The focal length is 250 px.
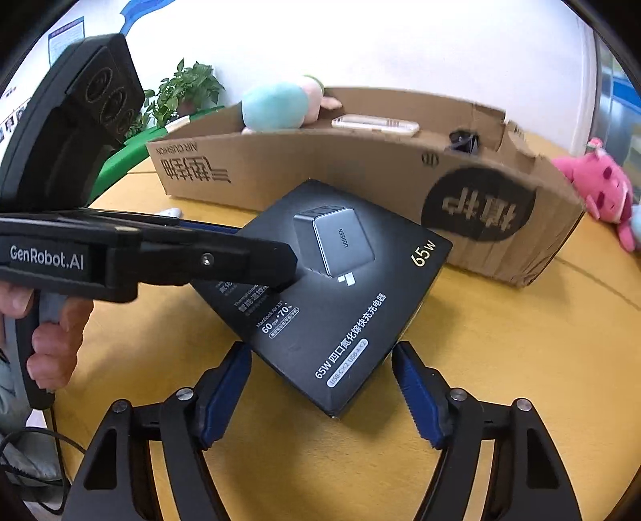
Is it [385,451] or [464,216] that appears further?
[464,216]

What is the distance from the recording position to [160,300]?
0.559 feet

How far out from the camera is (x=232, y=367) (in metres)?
0.09

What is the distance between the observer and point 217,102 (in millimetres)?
1026

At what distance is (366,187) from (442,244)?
65 mm

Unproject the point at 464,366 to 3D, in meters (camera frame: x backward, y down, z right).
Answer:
(-0.117, 0.050, 0.082)

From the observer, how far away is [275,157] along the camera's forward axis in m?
0.16

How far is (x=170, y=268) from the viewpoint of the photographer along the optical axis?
6.6cm

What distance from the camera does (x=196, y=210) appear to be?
25.2 centimetres

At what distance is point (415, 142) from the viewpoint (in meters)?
0.11

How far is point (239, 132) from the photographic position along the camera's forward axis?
0.35 metres

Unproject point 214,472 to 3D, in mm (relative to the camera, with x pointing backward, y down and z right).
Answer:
(-92, 103, -56)

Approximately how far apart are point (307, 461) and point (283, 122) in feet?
1.31

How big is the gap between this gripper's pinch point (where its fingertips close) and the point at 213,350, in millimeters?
70

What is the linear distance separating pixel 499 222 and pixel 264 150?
0.17 m

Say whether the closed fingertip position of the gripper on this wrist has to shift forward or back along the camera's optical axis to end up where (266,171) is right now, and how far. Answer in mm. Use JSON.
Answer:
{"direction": "forward", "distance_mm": 47}

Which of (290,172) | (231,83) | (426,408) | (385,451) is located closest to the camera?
(426,408)

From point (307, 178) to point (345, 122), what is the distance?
0.30m

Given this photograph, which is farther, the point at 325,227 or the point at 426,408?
the point at 325,227

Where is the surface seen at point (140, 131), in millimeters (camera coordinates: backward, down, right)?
(-1324, -1197, -1460)

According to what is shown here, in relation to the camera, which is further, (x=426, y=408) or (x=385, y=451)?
(x=385, y=451)

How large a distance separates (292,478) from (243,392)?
0.180ft

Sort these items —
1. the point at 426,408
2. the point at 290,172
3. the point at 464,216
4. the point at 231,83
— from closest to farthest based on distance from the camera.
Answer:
the point at 426,408 → the point at 464,216 → the point at 290,172 → the point at 231,83

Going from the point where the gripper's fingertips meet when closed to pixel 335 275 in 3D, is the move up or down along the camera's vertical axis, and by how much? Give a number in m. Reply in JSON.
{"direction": "up", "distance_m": 0.038}

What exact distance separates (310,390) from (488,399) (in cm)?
10.3

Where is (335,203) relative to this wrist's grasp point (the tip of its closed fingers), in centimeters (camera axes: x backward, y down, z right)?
(-0.3, -7.8, 0.7)

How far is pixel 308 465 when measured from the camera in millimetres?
95
